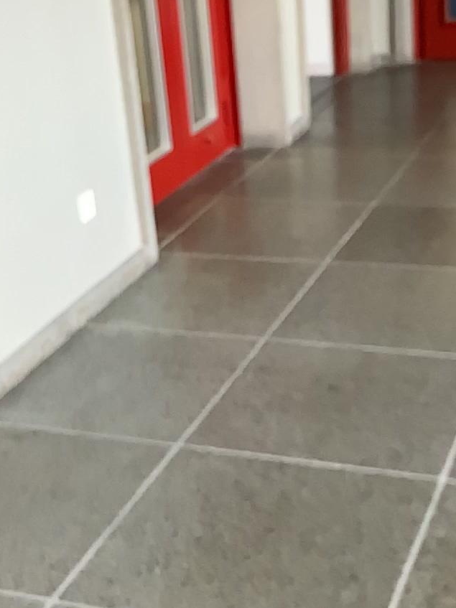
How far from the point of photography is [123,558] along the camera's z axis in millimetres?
2568

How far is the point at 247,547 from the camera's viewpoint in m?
2.57

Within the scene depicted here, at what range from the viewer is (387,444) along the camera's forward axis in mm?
2938

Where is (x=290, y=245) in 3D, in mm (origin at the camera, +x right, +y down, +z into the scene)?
(233, -217, 4338)

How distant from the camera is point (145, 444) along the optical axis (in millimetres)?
3046

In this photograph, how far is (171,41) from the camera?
5.00m

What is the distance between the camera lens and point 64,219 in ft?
12.3

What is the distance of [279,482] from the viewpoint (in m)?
2.81

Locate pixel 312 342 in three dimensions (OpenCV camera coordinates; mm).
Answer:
(257, 119, 3540)

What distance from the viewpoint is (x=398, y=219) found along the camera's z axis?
4.53 metres

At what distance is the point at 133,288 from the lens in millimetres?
4080
